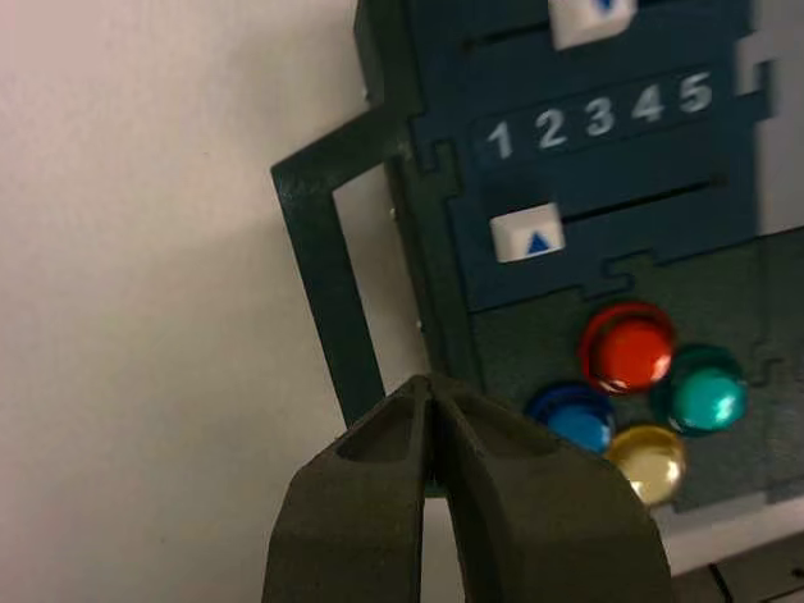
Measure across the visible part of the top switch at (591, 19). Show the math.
Physical size ≈ 2.2 cm
Edges: (551, 19), (630, 19)
Apparent size = 630 - 551 = 79 px
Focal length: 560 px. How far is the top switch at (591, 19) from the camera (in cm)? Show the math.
Distance = focal length × physical size / apparent size = 560 × 2.2 / 79 = 15.6 cm
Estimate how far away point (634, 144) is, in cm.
17.1
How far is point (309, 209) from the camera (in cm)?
16.6
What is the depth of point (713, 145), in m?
0.17
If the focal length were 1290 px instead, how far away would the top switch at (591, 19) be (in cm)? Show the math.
Distance = focal length × physical size / apparent size = 1290 × 2.2 / 79 = 35.9 cm
